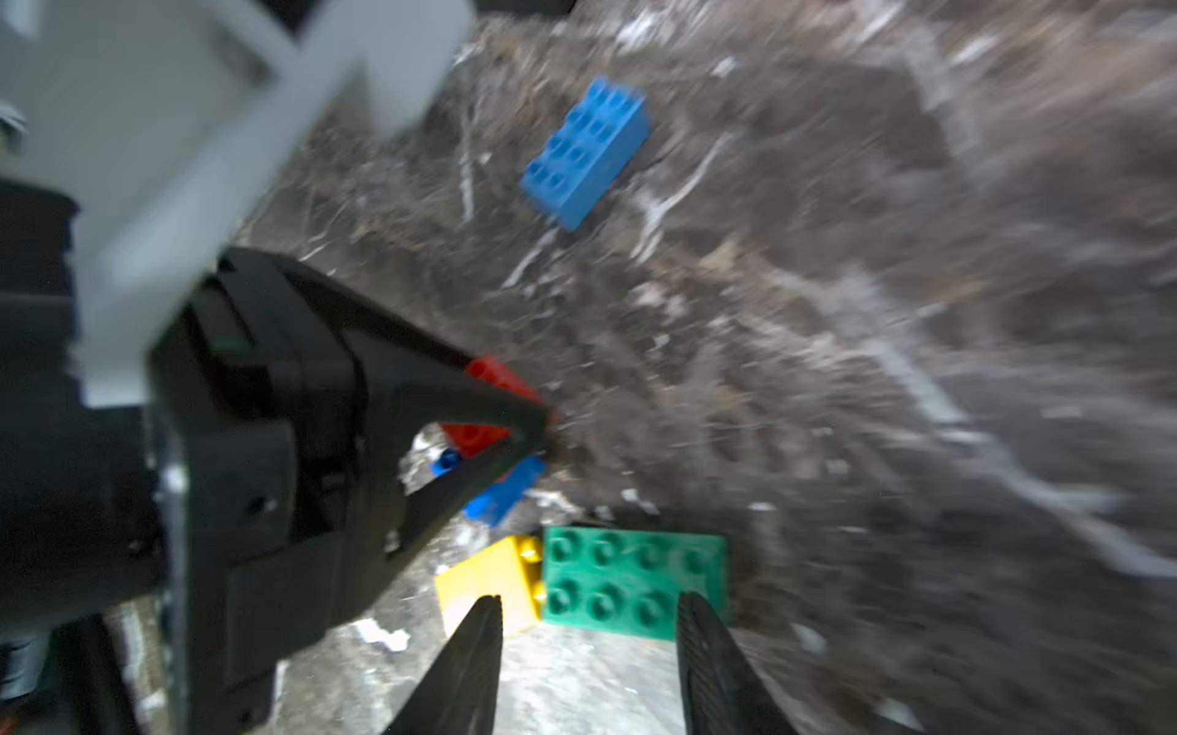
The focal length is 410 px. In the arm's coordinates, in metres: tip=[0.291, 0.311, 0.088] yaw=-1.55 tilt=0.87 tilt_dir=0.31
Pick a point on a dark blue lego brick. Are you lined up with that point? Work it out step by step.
Dark blue lego brick: at (509, 493)
Going straight down, the gripper lands at: (634, 591)
Offset right in the image ≈ -0.049 m
Offset up in the image ≈ 0.031 m
Image right, in the arm's axes = (cos(yaw), sin(yaw)) = (cos(-1.55), sin(-1.55)) = (0.021, -1.000)
Image up, in the arm's axes = (-sin(yaw), cos(yaw)) = (1.000, 0.021)
Move = offset right × image right + offset up × image up = -0.049 × (0.021, -1.000) + 0.031 × (1.000, 0.021) = (0.030, 0.050) m
Goal = tip + move = (0.291, 0.311) + (0.030, 0.050) = (0.321, 0.361) m
Length of the move = √(0.030² + 0.050²) = 0.058 m
Lined up (within 0.02 m)? 0.058 ≥ 0.02, so no
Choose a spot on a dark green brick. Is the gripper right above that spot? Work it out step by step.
Dark green brick: at (618, 577)
Going straight down, the gripper lands at: (634, 591)
Offset right in the image ≈ -0.006 m
Offset up in the image ≈ 0.004 m
Image right, in the arm's axes = (cos(yaw), sin(yaw)) = (cos(-1.55), sin(-1.55)) = (0.021, -1.000)
Image up, in the arm's axes = (-sin(yaw), cos(yaw)) = (1.000, 0.021)
Move = offset right × image right + offset up × image up = -0.006 × (0.021, -1.000) + 0.004 × (1.000, 0.021) = (0.004, 0.006) m
Goal = tip + move = (0.291, 0.311) + (0.004, 0.006) = (0.295, 0.317) m
Length of the move = √(0.004² + 0.006²) = 0.007 m
Lined up (within 0.02 m)? 0.007 < 0.02, so yes
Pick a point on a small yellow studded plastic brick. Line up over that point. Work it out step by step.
Small yellow studded plastic brick: at (500, 570)
Going straight down, the gripper lands at: (634, 591)
Offset right in the image ≈ -0.056 m
Offset up in the image ≈ 0.004 m
Image right, in the arm's axes = (cos(yaw), sin(yaw)) = (cos(-1.55), sin(-1.55)) = (0.021, -1.000)
Image up, in the arm's axes = (-sin(yaw), cos(yaw)) = (1.000, 0.021)
Move = offset right × image right + offset up × image up = -0.056 × (0.021, -1.000) + 0.004 × (1.000, 0.021) = (0.003, 0.056) m
Goal = tip + move = (0.291, 0.311) + (0.003, 0.056) = (0.294, 0.367) m
Length of the move = √(0.003² + 0.056²) = 0.056 m
Lined up already (within 0.02 m)? 0.056 ≥ 0.02, so no
